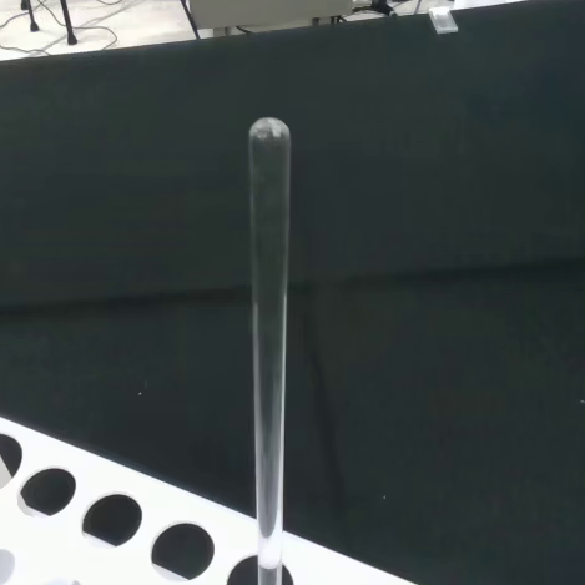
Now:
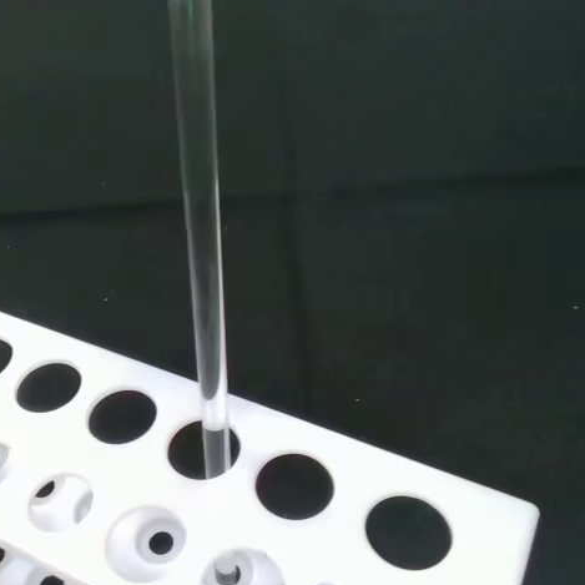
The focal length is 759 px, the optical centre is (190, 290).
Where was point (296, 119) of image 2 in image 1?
[308, 205]
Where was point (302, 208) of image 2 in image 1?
[319, 299]
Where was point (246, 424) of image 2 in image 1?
[295, 559]
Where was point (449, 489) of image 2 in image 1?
out of view
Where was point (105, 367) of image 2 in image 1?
[163, 500]
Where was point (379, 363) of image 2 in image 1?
[400, 460]
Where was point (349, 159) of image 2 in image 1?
[361, 247]
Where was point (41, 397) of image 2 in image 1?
hidden
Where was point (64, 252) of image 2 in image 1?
[95, 344]
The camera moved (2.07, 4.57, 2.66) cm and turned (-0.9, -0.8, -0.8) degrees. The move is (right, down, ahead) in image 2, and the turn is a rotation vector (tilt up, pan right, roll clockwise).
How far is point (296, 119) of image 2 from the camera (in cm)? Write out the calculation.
Match in image 1: (308, 205)
Lens distortion: small
Without the rotation = (308, 205) rotated by (0.9, 0.8, 0.8) degrees = (320, 194)
Parallax in y = 194 − 119 = 75 px
Pixels from centre = 194 − 290 = -96 px
Depth = (focal length × move down − pixels from centre × move ahead) / parallax = (759 × 4.57 − (-96) × 2.66) / 75 = (3468.63 − (-255.36)) / 75 = 3723.99 / 75 = 49.7 cm
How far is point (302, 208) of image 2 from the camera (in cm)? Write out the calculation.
Match in image 1: (319, 299)
Lens distortion: small
Without the rotation = (319, 299) rotated by (0.9, 0.8, 0.8) degrees = (330, 289)
Parallax in y = 289 − 208 = 81 px
Pixels from centre = 289 − 290 = -1 px
Depth = (focal length × move down − pixels from centre × move ahead) / parallax = (759 × 4.57 − (-1) × 2.66) / 81 = (3468.63 − (-2.66)) / 81 = 3471.29 / 81 = 42.9 cm
